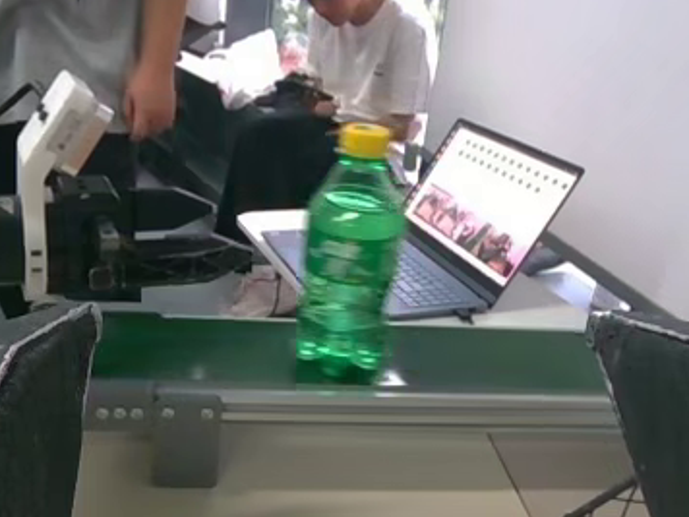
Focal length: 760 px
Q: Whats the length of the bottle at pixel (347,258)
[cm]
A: 16.7
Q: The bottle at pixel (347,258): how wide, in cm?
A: 5.9
